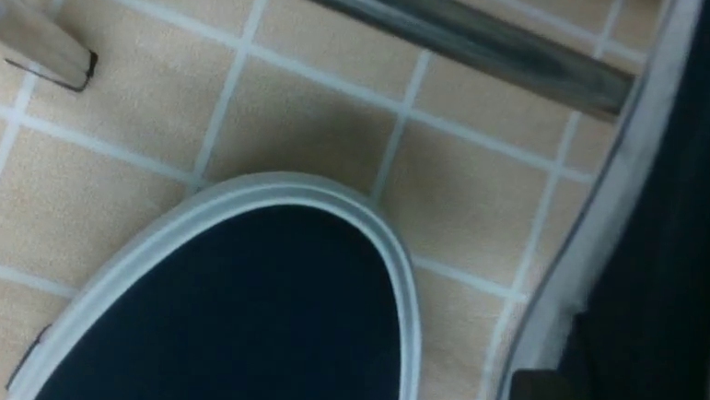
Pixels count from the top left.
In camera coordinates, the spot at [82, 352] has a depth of 7.2 in.
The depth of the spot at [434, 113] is 9.3 in.
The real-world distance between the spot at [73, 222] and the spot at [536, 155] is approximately 5.1 in.
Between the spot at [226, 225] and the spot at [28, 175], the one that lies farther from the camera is the spot at [28, 175].
